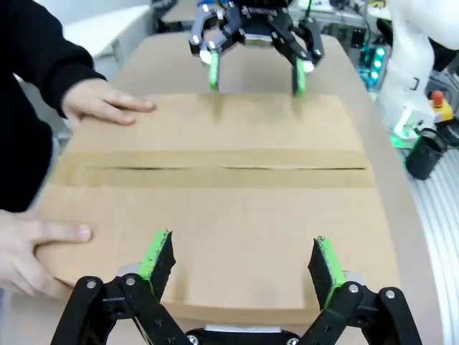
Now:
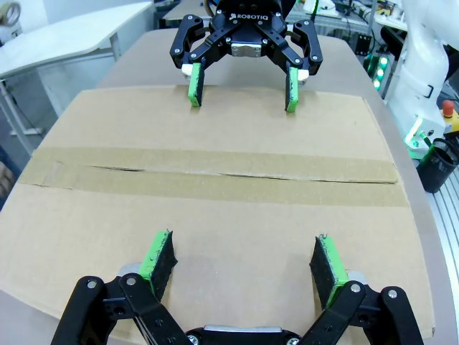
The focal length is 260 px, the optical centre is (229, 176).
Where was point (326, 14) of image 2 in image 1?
[320, 9]
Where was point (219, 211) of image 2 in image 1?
[217, 198]
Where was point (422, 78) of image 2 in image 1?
[408, 72]
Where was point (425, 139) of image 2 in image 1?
[415, 129]
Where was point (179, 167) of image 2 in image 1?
[185, 165]
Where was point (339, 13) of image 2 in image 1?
[333, 7]
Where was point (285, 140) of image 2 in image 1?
[269, 139]
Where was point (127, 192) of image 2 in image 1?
[144, 187]
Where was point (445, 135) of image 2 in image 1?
[436, 124]
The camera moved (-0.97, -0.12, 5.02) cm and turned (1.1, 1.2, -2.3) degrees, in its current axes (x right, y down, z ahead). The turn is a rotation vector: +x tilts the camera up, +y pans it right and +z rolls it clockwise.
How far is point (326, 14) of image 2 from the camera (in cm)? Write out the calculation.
Same point in image 1: (320, 9)
Lens distortion: too large to triangulate
Estimated depth ≈ 118.8 cm
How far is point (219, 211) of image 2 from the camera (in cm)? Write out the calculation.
Same point in image 1: (217, 198)
Lens distortion: small
Without the rotation = (217, 198) rotated by (-1.1, -1.2, 2.3) degrees = (211, 202)
Parallax in y = 202 − 211 = -9 px, too small to triangulate
Estimated depth ≈ 17.3 cm
